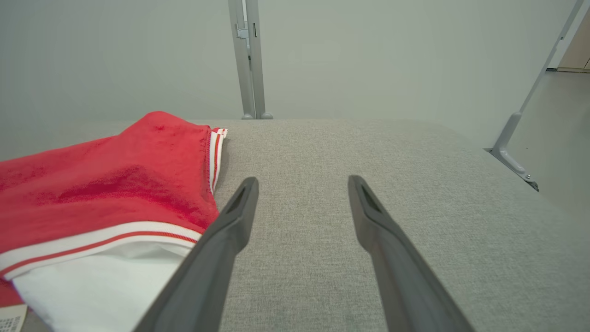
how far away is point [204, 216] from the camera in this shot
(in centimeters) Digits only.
20.6
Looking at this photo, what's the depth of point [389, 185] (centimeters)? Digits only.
26.3
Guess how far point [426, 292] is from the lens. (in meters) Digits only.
0.058
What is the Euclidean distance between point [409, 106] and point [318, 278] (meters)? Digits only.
0.757
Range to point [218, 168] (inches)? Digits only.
10.2
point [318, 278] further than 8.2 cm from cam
Yes.
